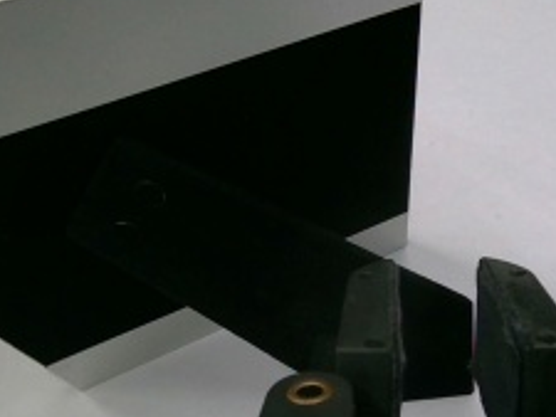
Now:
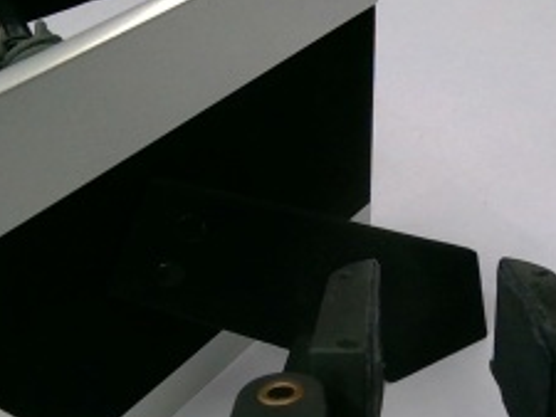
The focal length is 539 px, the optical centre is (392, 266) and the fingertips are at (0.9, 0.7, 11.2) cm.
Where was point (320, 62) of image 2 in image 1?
[341, 53]
